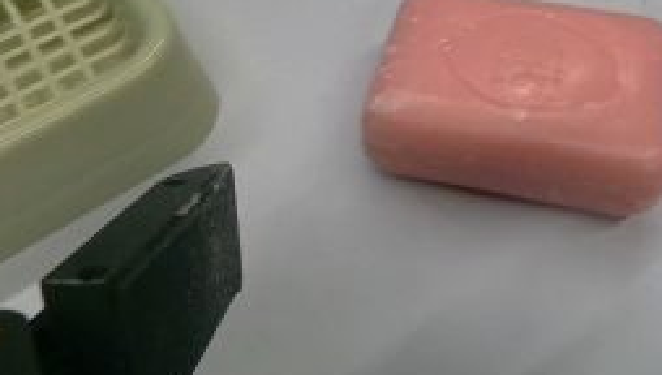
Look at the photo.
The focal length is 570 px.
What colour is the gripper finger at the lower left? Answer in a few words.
Black or very dark
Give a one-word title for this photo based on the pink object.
Soap
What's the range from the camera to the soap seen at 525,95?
about 13.1 cm
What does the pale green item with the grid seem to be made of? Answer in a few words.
Smooth, hard plastic
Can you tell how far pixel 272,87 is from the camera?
about 18.0 cm
